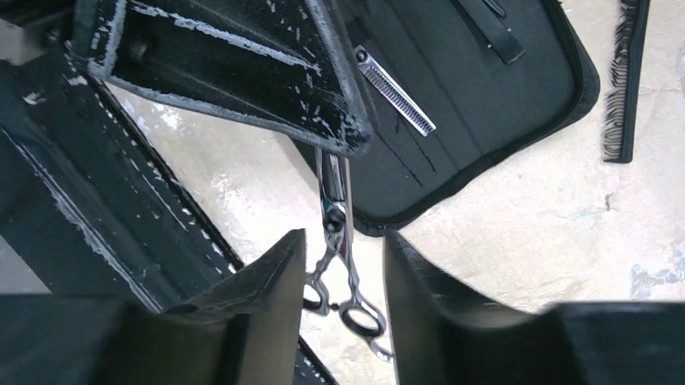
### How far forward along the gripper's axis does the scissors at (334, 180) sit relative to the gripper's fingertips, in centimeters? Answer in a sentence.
Measured along the approach axis, the fingertips are short of the scissors at (334, 180) by 1.9 centimeters.

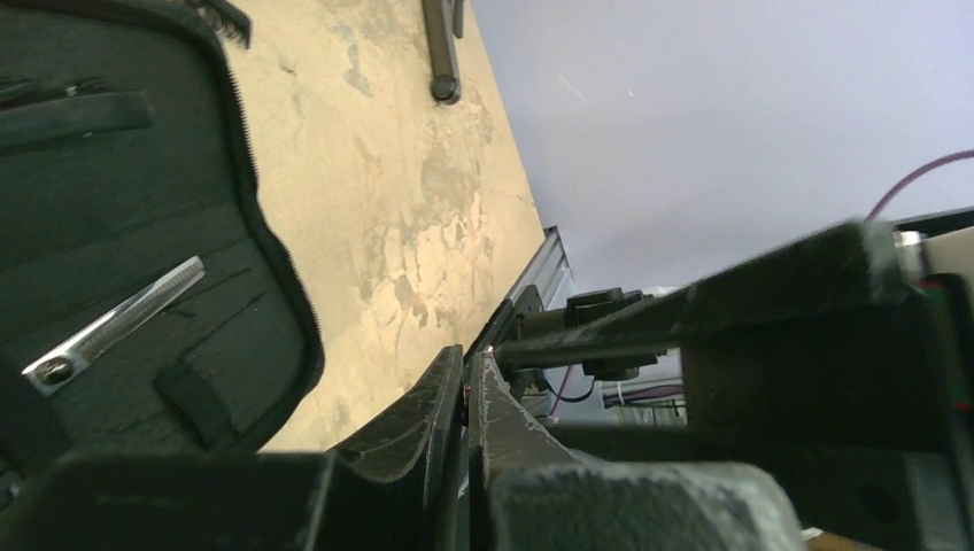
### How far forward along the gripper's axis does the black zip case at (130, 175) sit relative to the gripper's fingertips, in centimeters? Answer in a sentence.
Measured along the approach axis, the fingertips are short of the black zip case at (130, 175) by 8.3 centimeters.

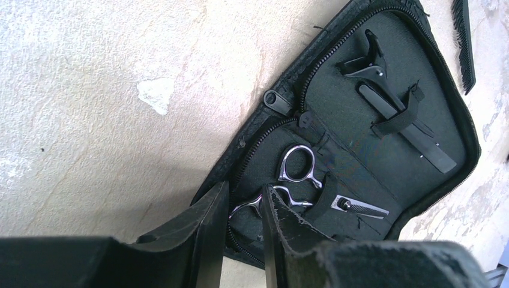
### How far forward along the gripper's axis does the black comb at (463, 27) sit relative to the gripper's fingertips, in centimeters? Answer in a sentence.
Measured along the approach axis, the fingertips are short of the black comb at (463, 27) by 16.4 centimeters.

